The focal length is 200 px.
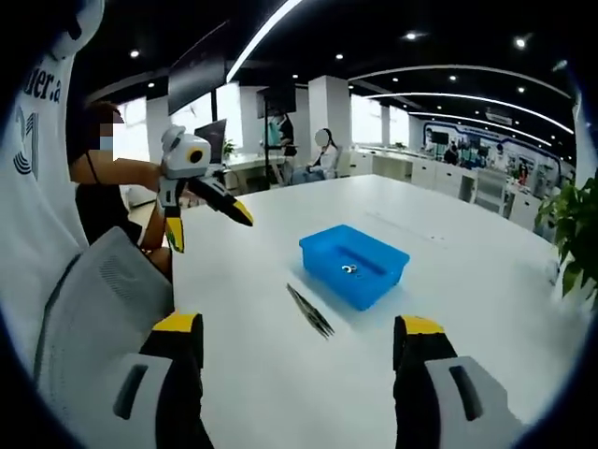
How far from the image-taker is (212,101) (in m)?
0.818

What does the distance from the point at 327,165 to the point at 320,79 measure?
2.808 metres

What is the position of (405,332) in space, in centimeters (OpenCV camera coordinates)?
(5.6, 5.5, 8.4)

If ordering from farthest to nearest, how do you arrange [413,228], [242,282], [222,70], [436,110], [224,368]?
[436,110], [222,70], [413,228], [242,282], [224,368]

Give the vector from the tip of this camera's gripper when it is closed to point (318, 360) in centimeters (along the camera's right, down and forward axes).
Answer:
(1.7, 9.7, 7.5)

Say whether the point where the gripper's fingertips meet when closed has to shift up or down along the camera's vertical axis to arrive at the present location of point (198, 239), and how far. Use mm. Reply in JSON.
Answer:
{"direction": "up", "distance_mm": 33}

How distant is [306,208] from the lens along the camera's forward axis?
67.5 cm

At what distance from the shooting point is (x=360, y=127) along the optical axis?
4.700 meters

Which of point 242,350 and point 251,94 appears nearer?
point 242,350

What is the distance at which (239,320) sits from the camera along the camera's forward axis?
0.847 feet

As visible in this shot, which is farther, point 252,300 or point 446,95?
point 446,95

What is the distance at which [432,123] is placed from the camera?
15.798 feet

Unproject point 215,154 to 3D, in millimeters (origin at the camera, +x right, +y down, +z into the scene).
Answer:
(-394, -343, 808)

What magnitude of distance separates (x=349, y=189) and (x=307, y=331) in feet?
2.472

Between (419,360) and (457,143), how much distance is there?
19.969 ft

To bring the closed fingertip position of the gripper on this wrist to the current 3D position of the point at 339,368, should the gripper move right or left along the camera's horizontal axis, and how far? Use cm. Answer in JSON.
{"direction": "right", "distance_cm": 4.2}

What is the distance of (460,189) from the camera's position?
182.9cm

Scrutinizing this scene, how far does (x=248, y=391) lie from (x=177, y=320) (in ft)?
0.472

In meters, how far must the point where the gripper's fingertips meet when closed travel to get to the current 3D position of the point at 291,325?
0.147

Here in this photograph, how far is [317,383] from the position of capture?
171mm

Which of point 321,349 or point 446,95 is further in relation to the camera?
point 446,95

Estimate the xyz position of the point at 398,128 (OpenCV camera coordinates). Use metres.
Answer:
(3.139, -3.228, 5.206)

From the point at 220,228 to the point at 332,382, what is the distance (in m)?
0.488

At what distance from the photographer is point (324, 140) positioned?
246.3cm

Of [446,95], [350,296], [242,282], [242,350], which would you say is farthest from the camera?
[446,95]

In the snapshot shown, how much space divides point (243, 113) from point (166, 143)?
4.353m

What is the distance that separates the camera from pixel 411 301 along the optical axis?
273 millimetres
